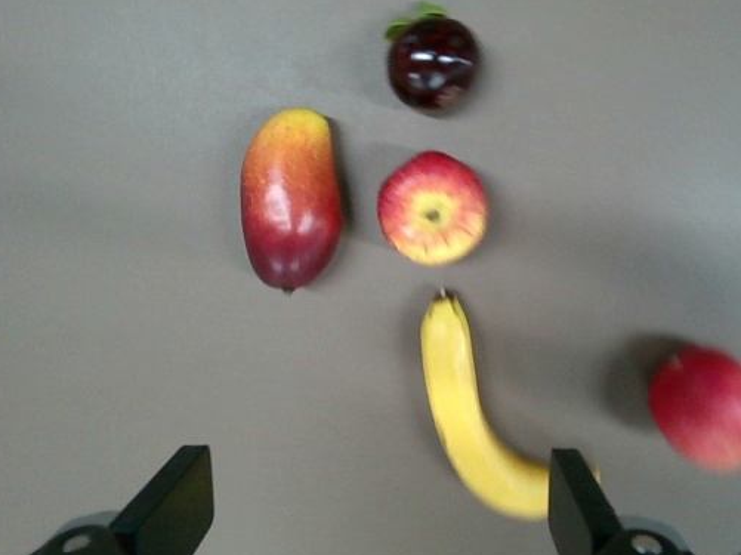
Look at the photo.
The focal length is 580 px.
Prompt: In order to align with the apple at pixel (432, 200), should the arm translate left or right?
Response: right

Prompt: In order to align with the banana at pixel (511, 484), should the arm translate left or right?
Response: right

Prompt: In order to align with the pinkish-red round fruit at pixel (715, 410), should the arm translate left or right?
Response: right

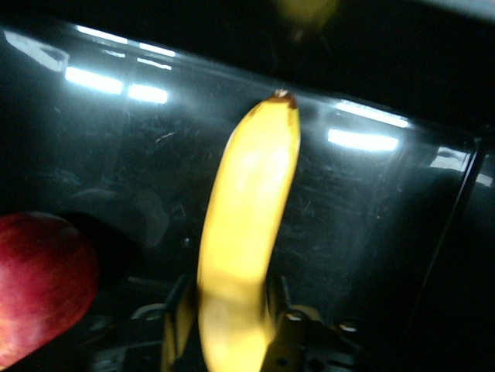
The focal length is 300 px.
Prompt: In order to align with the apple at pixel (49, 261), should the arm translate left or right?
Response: left

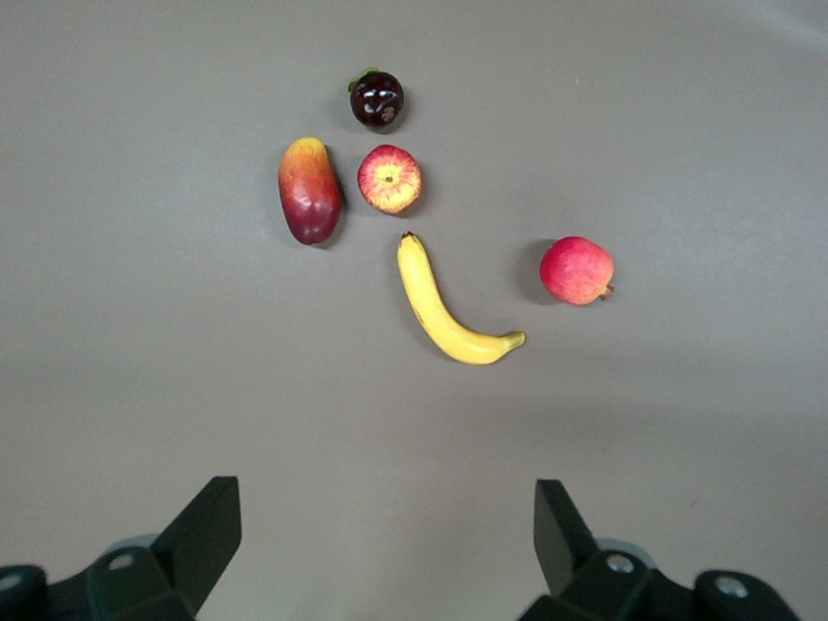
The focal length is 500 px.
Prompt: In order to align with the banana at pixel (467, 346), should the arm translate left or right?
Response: right

